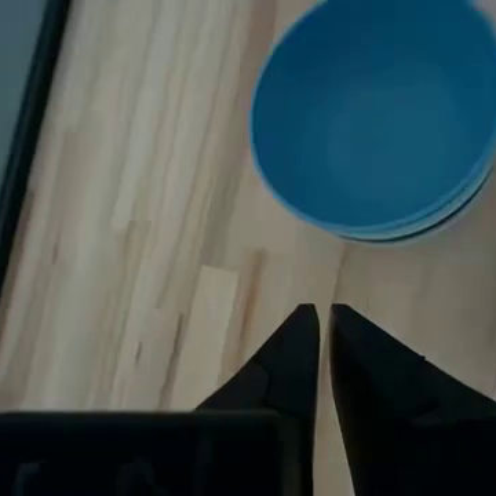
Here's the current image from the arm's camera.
Input: Is the blue bowl located at column 380, row 110 less than 370 mm from the gripper's fingertips?
Output: Yes.
